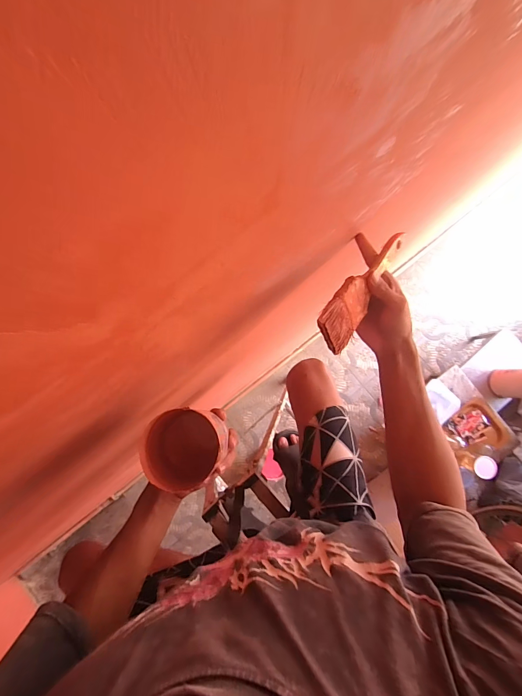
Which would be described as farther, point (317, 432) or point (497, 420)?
point (497, 420)

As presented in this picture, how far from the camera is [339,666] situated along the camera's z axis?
180 mm

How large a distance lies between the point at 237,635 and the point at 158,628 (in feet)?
0.219

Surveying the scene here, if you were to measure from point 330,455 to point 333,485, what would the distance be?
5.0cm

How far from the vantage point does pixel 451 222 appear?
204.7cm

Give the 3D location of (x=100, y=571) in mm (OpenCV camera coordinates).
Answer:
(-199, 278, 409)

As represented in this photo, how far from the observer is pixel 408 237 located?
6.988 feet

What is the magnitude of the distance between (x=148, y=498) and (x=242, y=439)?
1.596m

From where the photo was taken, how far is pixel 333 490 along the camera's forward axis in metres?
0.573

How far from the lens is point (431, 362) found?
2035 millimetres

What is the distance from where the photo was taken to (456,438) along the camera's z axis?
1.584m

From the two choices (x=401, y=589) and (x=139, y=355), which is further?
(x=139, y=355)

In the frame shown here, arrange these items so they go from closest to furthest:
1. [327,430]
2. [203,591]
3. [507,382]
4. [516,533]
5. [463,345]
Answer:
[203,591]
[327,430]
[516,533]
[507,382]
[463,345]

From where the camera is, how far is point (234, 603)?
25.0 centimetres

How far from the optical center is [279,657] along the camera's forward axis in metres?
0.189

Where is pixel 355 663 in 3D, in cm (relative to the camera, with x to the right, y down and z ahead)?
(5.2, 17.2, 18.0)

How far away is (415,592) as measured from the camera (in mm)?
228

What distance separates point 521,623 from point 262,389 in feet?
6.119

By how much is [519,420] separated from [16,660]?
2252mm

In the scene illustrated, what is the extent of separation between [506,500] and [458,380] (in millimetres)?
748

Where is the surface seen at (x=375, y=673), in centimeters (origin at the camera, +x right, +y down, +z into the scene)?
(6.0, 17.1, 17.4)

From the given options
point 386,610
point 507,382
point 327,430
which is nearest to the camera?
point 386,610

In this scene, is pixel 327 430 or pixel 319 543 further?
pixel 327 430
